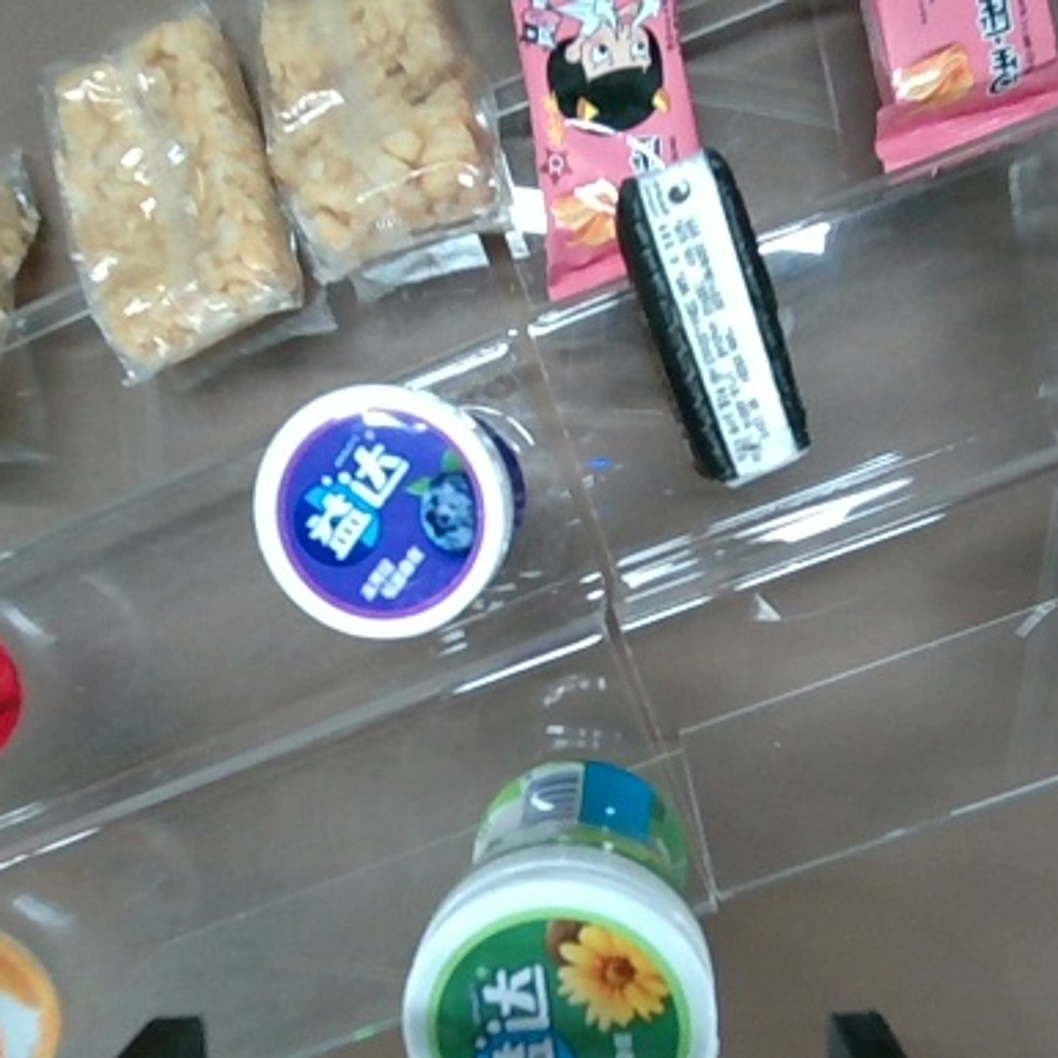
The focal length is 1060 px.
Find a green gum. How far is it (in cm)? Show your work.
Position in the image: (561, 1004)
Endpoints: (403, 1005), (702, 933)
Size in pixels = sqrt((702 - 403)^2 + (1005 - 933)^2) = 308 px
Real size: about 5.3 cm
Distance = focal length * real size / size in pixels = 1060 * 5.3 / 308 = 18.2 cm
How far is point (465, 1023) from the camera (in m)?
0.182
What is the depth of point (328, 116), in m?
0.336
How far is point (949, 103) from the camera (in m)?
0.312
